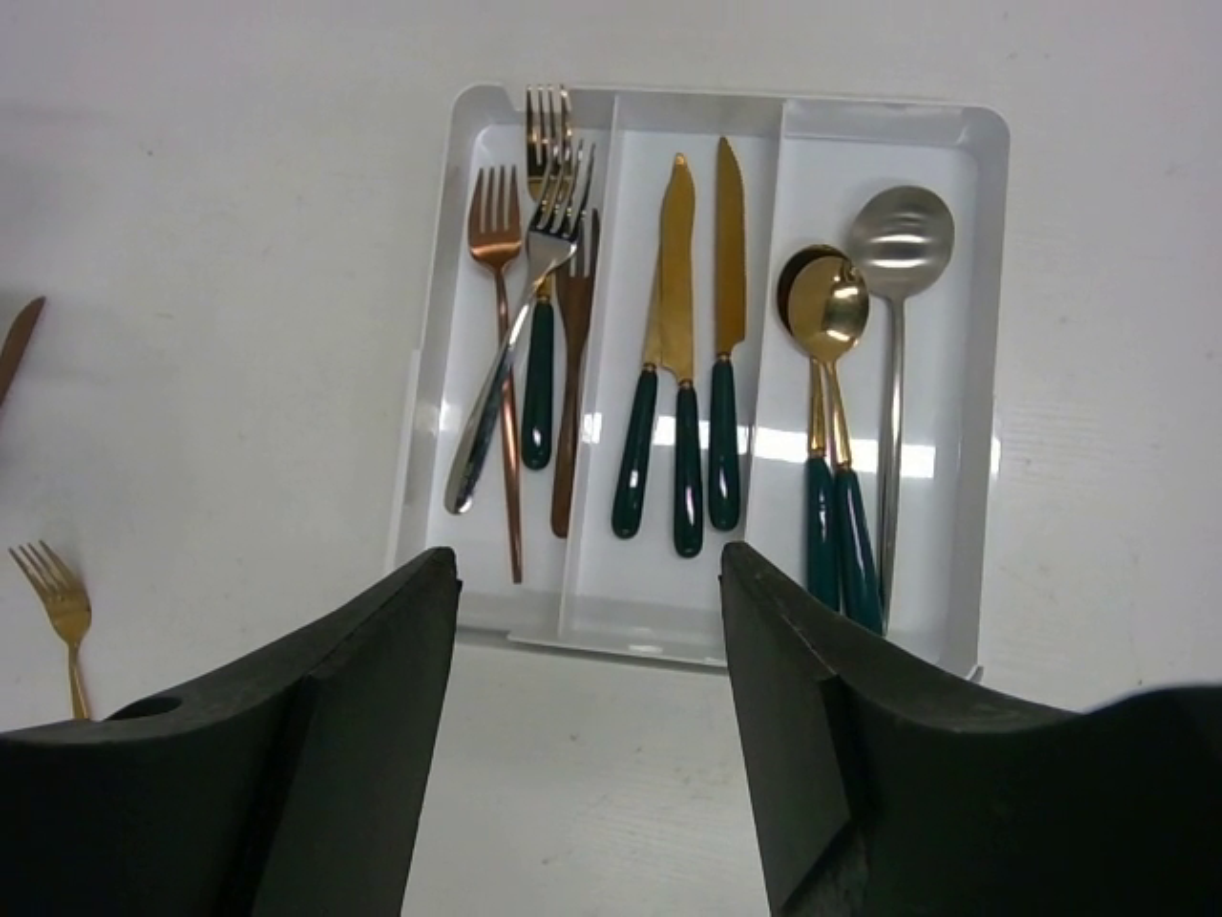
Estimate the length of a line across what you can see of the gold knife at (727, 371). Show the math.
Physical span: about 18.9 cm
Edges: (723, 530), (733, 154)
Span in the image = sqrt((733 - 723)^2 + (530 - 154)^2) = 376 px
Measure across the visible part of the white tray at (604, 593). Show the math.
Physical span: about 27.4 cm
Edges: (681, 660), (712, 94)
Span in the image = sqrt((712 - 681)^2 + (660 - 94)^2) = 567 px
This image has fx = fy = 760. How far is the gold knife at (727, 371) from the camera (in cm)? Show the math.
Distance from the camera = focal length * physical span / span in the image = 760 * 18.9 / 376 = 38.2 cm
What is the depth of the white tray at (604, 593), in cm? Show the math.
Distance from the camera = focal length * physical span / span in the image = 760 * 27.4 / 567 = 36.7 cm
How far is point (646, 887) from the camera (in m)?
0.365
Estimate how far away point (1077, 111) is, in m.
0.370
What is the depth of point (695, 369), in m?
0.375
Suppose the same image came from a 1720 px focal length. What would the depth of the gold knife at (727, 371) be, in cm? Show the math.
Distance from the camera = focal length * physical span / span in the image = 1720 * 18.9 / 376 = 86.5 cm
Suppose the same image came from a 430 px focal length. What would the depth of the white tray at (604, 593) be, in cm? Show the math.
Distance from the camera = focal length * physical span / span in the image = 430 * 27.4 / 567 = 20.8 cm
